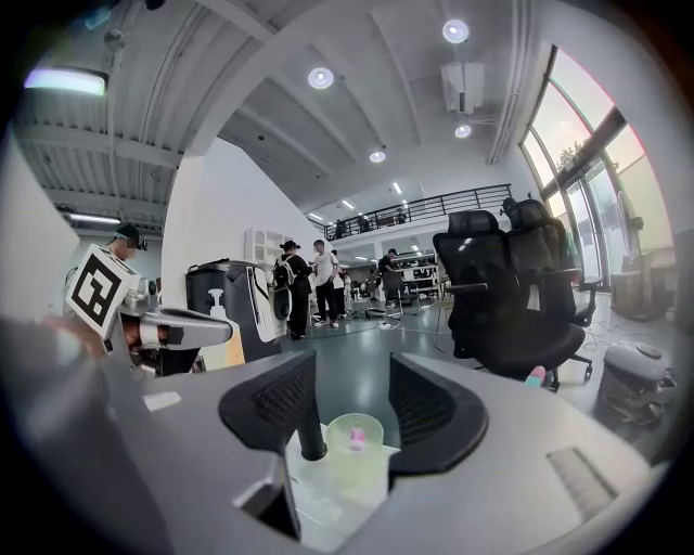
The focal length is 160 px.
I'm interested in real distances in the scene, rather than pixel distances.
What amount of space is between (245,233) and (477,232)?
10.412 ft

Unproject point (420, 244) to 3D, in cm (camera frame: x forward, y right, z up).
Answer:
(637.2, 292.7, 122.9)

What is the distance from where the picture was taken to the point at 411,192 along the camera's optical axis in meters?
7.059

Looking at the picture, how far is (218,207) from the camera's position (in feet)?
6.944

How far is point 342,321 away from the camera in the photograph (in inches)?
134.07

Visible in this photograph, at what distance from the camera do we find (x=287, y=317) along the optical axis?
86.53 inches

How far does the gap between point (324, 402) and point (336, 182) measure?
7565 mm

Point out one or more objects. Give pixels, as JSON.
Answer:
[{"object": "cup", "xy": [356, 442]}]

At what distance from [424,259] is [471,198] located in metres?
2.693

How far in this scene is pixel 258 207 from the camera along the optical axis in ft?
9.242

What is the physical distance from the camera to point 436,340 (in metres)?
1.744

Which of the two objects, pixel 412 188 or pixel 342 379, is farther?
pixel 412 188

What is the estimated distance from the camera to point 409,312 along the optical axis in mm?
3481

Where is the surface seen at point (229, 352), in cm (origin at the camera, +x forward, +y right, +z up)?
(30.2, -27.3, -17.9)

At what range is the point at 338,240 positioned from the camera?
6.601 metres

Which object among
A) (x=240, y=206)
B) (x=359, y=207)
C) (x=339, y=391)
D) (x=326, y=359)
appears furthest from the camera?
(x=359, y=207)

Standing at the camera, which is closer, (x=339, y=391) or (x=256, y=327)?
(x=339, y=391)

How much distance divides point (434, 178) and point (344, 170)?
12.095ft
